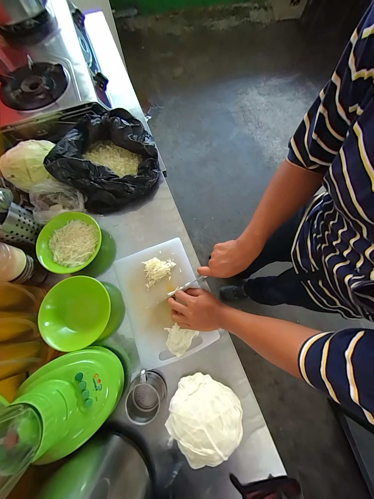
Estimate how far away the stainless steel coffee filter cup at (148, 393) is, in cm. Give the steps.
Endpoints: (143, 368), (143, 425)
Actual size ≈ 13.2 cm
Apparent size = 425 - 368 = 57 px
Focal length ≈ 190 px
Depth = focal length * actual size / apparent size = 190 * 13.2 / 57 = 44.0 cm
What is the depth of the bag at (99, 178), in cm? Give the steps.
Endpoints: (75, 124), (147, 196)
Actual size ≈ 31.4 cm
Apparent size = sqrt((147 - 75)^2 + (196 - 124)^2) = 102 px
Depth = focal length * actual size / apparent size = 190 * 31.4 / 102 = 58.5 cm
